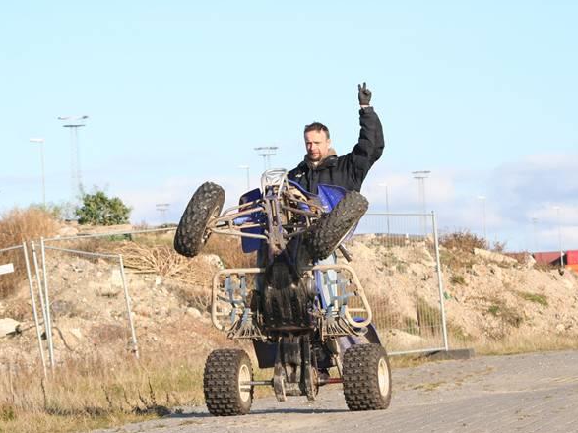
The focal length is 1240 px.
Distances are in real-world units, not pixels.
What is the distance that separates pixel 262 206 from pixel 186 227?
0.81 meters

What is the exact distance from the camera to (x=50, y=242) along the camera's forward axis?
33.7 meters

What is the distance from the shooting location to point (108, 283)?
32.2 meters

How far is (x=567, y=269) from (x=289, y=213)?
41.8 m

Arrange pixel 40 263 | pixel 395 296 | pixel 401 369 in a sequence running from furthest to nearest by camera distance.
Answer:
pixel 40 263 > pixel 395 296 > pixel 401 369

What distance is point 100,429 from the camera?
12.6 m

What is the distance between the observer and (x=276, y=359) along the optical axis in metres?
12.8

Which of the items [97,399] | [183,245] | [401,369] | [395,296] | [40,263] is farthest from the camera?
[40,263]

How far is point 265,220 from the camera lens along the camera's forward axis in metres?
12.6

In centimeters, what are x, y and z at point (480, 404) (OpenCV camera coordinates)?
(205, 202, 1340)

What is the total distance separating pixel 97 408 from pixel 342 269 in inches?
157

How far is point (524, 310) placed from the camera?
42676 mm

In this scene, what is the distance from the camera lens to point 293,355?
41.9 ft

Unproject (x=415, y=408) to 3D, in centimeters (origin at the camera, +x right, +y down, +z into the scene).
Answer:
(135, 206, 1336)

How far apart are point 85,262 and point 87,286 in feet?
4.87

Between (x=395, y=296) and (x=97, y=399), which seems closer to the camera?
(x=97, y=399)

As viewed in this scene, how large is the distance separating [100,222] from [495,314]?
630 inches

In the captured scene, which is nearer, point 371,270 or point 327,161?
point 327,161

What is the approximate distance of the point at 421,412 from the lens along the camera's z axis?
12.8 m

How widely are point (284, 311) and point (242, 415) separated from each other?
133 centimetres

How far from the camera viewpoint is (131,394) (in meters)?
16.1

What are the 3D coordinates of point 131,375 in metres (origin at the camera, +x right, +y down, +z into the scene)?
(-2.33, 2.35, 18.32)

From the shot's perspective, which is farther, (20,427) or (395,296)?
(395,296)
